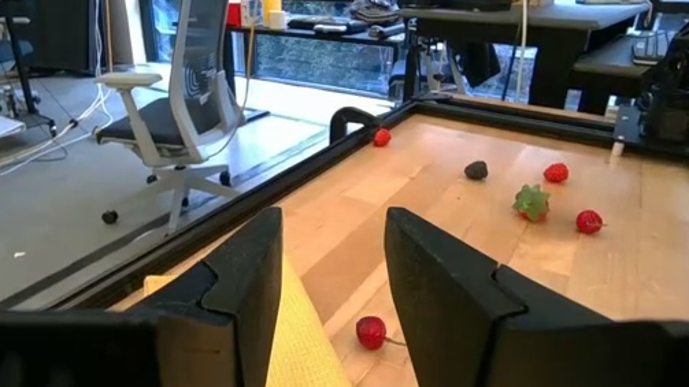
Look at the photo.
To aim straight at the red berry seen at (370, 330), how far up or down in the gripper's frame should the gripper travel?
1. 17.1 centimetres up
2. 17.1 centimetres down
2
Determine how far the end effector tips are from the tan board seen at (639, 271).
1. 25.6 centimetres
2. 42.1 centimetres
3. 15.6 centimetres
2
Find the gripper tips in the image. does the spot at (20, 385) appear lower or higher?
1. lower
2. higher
1
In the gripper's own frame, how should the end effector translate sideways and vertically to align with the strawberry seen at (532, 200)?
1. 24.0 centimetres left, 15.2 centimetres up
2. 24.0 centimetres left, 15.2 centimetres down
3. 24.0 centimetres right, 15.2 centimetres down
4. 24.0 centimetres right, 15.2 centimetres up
3
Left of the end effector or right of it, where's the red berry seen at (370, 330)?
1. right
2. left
1
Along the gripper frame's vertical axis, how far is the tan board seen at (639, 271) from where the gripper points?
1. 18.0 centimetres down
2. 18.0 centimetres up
1
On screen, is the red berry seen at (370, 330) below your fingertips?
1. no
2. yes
2
